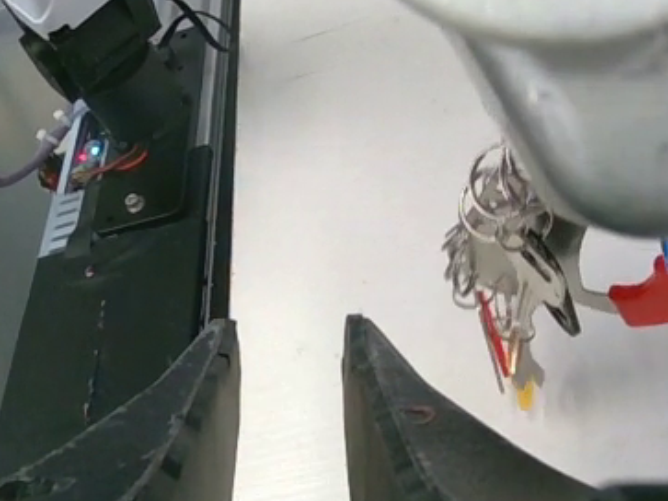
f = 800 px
The point at (162, 389) and the point at (334, 336): which of them is farther from the lens?
Answer:
point at (334, 336)
Estimate the real-world distance between the point at (381, 459) and the point at (459, 424). Use millimeters. Number only.
Answer:
13
What depth would a depth sensor at the camera report for the point at (164, 409)? Use millimeters. Number only.
Answer:
98
